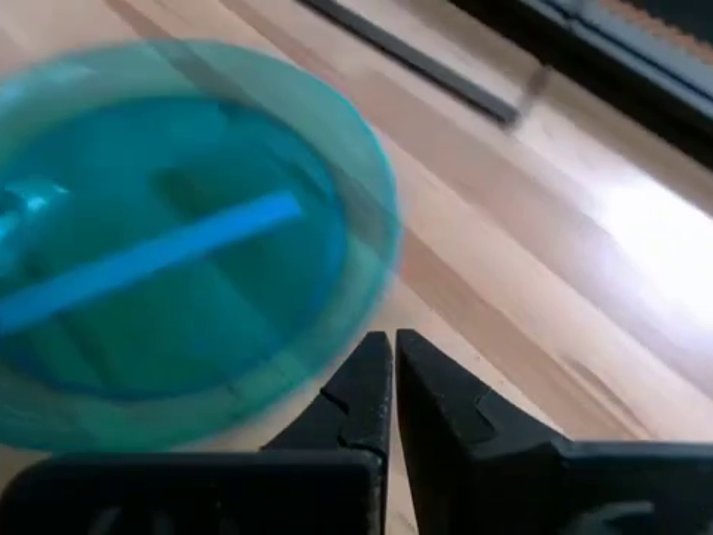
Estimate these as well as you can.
The camera is separated from the round translucent teal-blue plastic plate at pixel (129, 275) by one hundred fifty-four millimetres.
In camera coordinates, the point at (91, 240) has a depth of one hundred fifty-nine millimetres.
The image puts the point at (462, 199) at a depth of one hundred eighty-seven millimetres.
The point at (406, 299) has a depth from the camera of one hundred sixty-one millimetres.
The point at (548, 262) appears at a camera distance of one hundred seventy-six millimetres.
